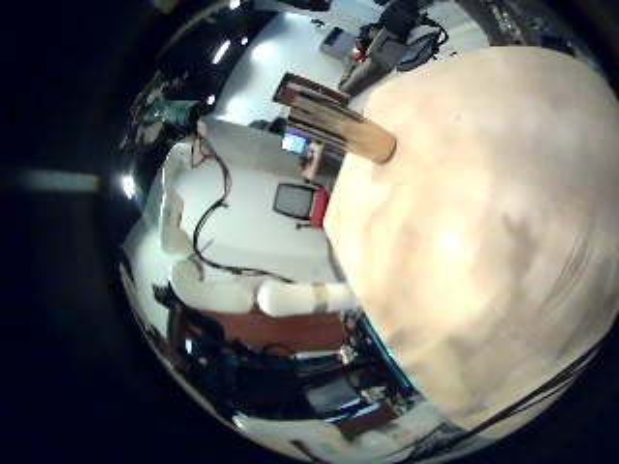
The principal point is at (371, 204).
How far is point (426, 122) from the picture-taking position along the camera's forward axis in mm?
312

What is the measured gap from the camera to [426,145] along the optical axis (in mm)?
304

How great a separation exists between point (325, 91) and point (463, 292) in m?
4.223

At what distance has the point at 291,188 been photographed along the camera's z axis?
5.657 feet

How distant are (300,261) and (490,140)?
245.2cm

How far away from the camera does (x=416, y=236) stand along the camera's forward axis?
0.935 feet

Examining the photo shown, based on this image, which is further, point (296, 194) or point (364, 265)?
point (296, 194)

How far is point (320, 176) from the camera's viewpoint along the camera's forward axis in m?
2.599

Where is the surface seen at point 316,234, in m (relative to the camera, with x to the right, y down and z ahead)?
(-0.978, 0.532, 2.412)

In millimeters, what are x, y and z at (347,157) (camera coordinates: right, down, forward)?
(-120, -224, 669)

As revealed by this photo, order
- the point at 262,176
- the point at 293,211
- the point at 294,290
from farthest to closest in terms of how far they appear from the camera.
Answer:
1. the point at 262,176
2. the point at 293,211
3. the point at 294,290

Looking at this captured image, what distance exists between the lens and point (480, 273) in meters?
0.173

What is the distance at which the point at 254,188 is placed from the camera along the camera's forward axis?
6.409ft

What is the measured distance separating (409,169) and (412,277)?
24.2cm

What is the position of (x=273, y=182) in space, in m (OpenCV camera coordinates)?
(-1.717, -0.379, 2.218)

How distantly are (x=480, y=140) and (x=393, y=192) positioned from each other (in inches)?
8.94

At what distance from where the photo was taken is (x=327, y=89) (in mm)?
2894

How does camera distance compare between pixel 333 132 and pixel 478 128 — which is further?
pixel 333 132

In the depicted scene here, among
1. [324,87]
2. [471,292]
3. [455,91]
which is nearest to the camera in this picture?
[471,292]

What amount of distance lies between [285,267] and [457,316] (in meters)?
2.281

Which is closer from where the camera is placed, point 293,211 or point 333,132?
point 333,132

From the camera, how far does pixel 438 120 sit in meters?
0.285

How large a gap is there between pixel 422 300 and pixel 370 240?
0.214m
